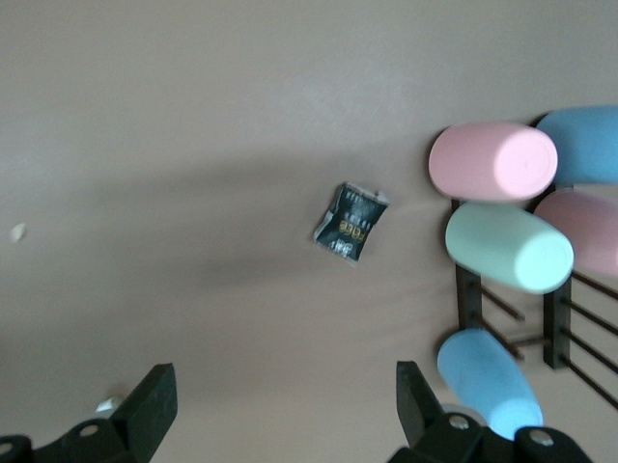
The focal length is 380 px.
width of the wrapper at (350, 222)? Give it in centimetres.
5 centimetres
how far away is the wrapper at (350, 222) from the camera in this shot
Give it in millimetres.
397 millimetres
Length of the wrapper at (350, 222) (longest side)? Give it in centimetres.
7 centimetres
